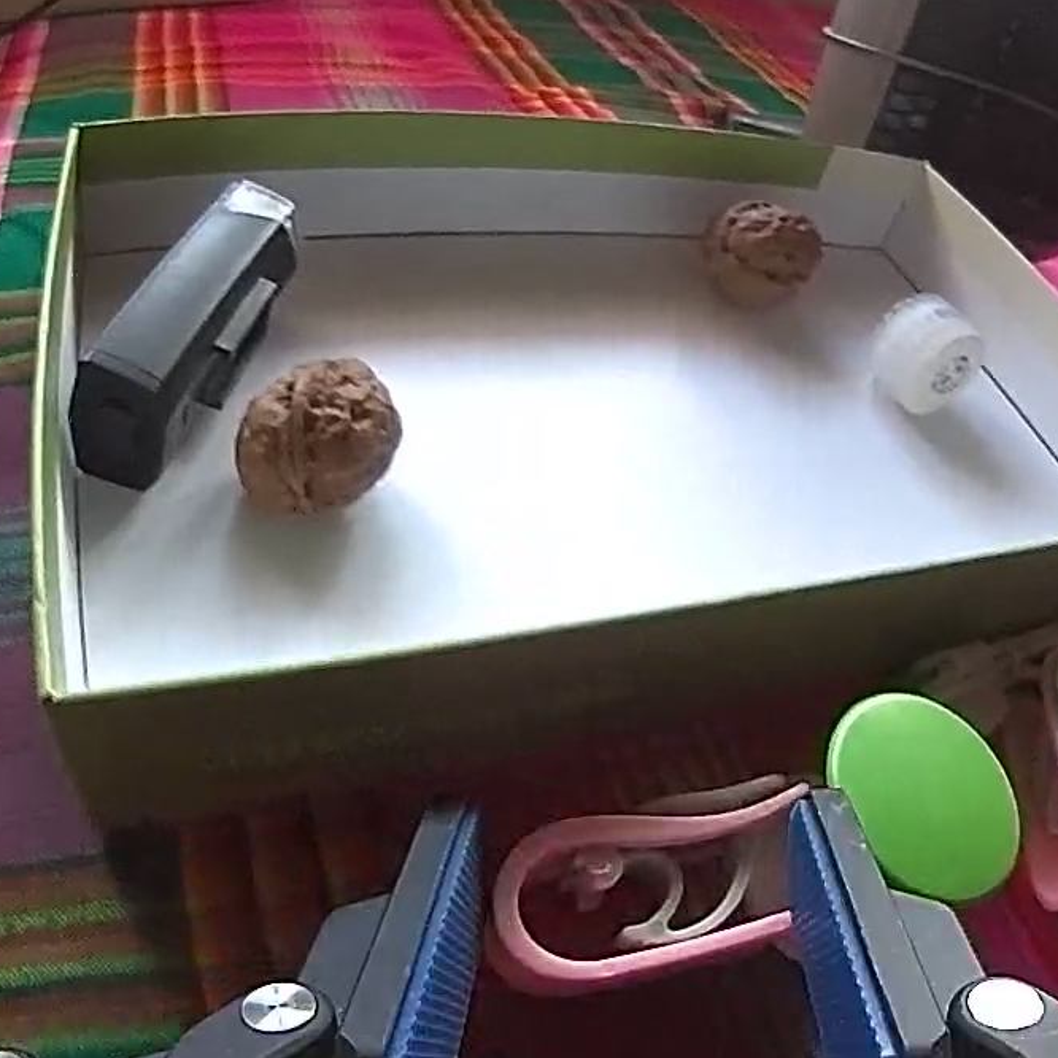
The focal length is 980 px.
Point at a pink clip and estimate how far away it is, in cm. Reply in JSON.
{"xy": [588, 853], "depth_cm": 13.2}
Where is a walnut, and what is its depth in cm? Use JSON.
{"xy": [315, 445], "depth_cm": 15.2}
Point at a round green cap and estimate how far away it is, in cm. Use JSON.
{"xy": [933, 796], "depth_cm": 13.0}
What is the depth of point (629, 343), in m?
0.226
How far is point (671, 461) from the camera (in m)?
0.204
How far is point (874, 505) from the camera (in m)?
0.215
